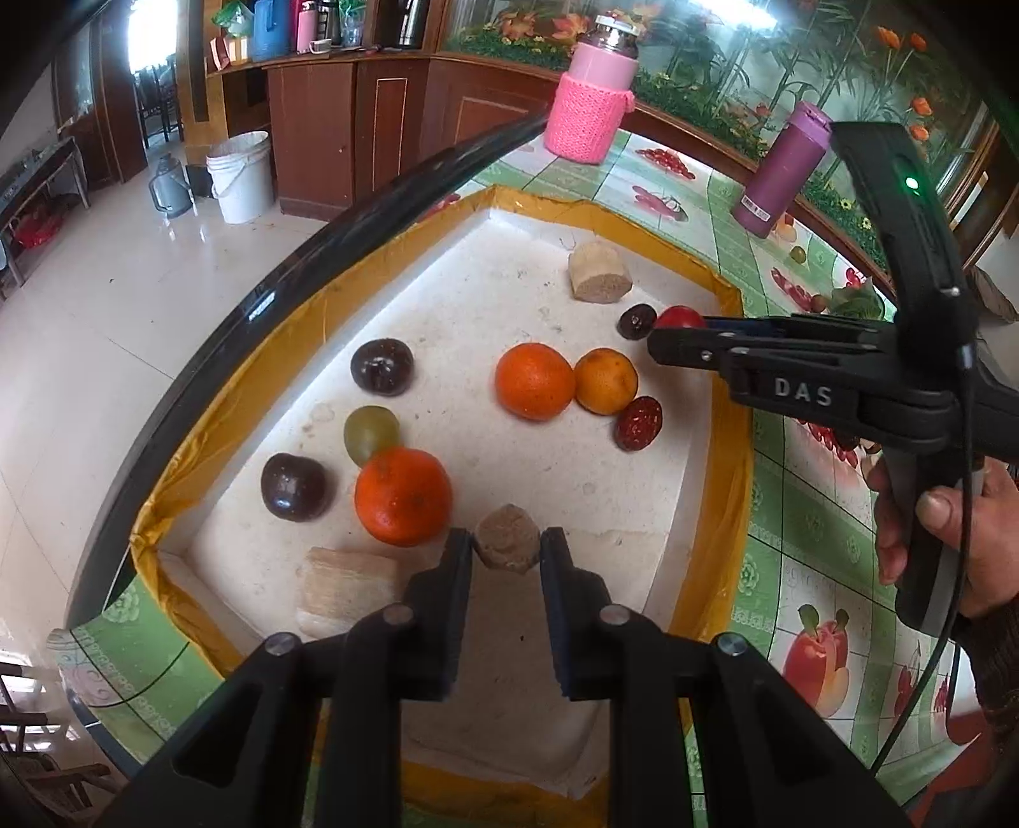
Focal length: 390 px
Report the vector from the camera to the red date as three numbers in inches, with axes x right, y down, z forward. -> [2.5, -0.3, 6.8]
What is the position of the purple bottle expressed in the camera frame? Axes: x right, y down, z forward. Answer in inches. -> [13.6, -13.1, 12.1]
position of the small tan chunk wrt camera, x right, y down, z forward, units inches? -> [0.0, 1.2, 4.6]
